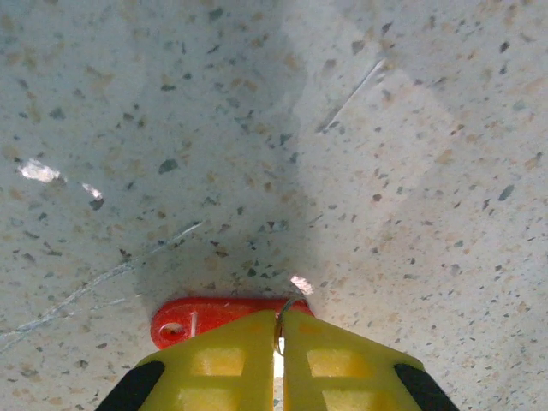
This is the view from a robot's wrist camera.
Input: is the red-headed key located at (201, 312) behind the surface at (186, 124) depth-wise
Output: yes
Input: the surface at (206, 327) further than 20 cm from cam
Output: no
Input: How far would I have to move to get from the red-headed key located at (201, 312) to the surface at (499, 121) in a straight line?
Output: Close to 9.5 cm.
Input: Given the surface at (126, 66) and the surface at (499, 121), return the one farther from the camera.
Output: The surface at (499, 121) is farther.
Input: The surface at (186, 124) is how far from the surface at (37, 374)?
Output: Best guess: 8.6 cm.
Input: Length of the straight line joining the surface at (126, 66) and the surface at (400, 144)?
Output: Just about 6.5 cm.
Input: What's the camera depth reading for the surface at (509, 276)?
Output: 11.4 cm.
